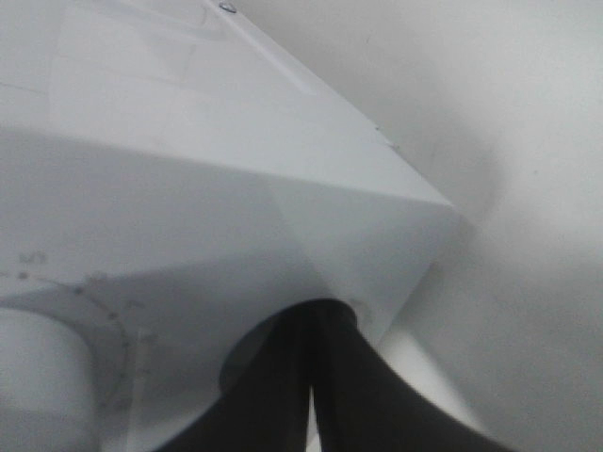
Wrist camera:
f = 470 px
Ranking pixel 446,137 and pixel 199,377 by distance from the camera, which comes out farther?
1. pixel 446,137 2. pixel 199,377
1
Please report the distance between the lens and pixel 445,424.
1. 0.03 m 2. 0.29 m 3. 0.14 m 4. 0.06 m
4
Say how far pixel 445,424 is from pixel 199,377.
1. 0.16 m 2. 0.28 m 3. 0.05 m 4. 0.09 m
3
